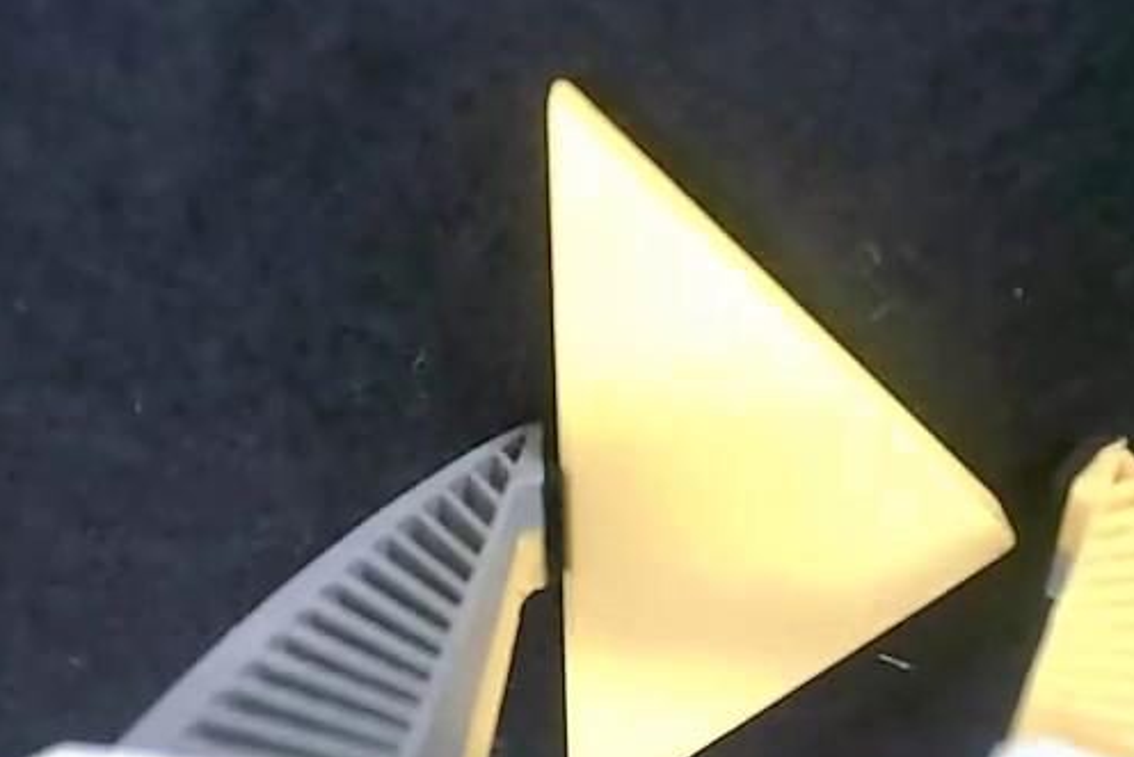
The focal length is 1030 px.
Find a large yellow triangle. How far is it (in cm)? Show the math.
Pixel: (730, 403)
Edge pixels: (560, 453), (935, 440)
Span in the image = √((935 - 560)² + (453 - 440)²) = 375 px
True span ≈ 4.3 cm
Depth = focal length · true span / span in the image = 1030 · 4.3 / 375 = 11.8 cm
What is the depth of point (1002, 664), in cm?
13.8
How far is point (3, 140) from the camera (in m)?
0.105
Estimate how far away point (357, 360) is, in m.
0.117
